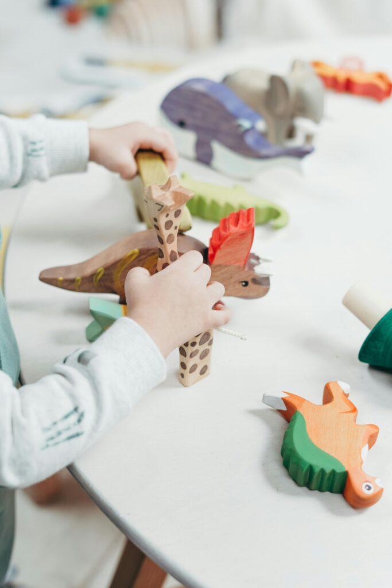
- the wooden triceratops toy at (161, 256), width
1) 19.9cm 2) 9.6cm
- 1)
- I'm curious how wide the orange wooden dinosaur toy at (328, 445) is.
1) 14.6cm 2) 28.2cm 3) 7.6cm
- 3)
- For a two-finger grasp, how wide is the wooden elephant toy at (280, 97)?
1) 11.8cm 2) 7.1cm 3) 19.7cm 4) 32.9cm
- 1)
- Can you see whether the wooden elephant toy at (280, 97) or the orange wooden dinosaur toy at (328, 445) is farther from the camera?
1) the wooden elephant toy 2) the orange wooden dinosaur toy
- 1)
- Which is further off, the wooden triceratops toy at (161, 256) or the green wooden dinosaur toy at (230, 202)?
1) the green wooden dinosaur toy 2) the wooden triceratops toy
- 1)
